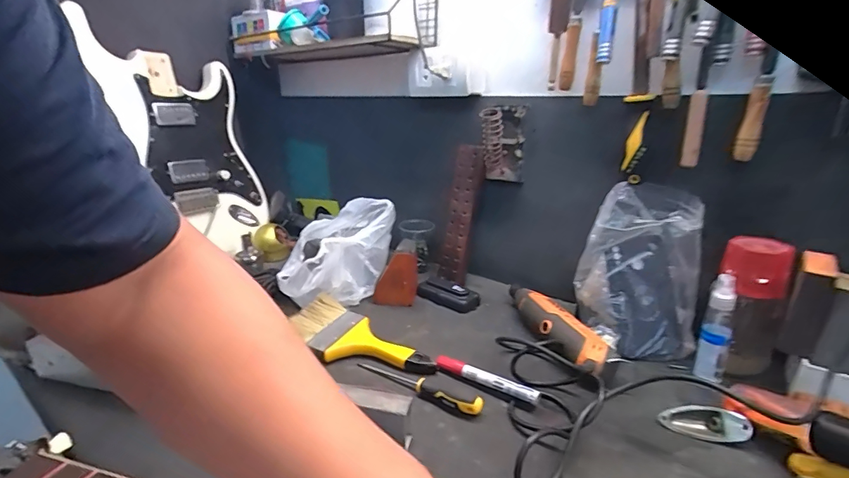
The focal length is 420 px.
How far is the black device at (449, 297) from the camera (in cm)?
71.2
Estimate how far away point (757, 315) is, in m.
0.483
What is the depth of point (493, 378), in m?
0.502
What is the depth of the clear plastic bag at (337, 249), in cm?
69.9
